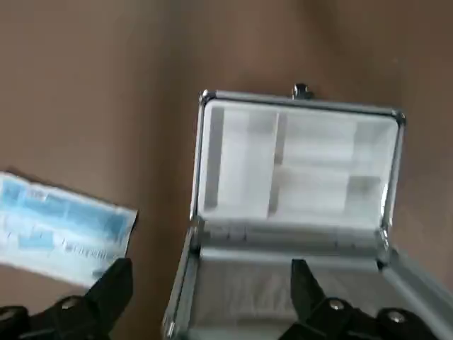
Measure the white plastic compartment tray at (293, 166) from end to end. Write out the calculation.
True size ≈ 23.6 cm
Opposite edges: (201, 159), (389, 176)
Apparent size = √((389 − 201)² + (176 − 159)²) = 189 px
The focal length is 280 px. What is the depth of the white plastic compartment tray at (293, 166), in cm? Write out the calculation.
Distance = focal length × true size / apparent size = 280 × 23.6 / 189 = 35.0 cm
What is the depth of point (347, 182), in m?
0.353
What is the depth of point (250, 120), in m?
0.330
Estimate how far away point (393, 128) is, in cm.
33.4
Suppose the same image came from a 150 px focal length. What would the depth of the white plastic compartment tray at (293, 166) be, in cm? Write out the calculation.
Distance = focal length × true size / apparent size = 150 × 23.6 / 189 = 18.7 cm
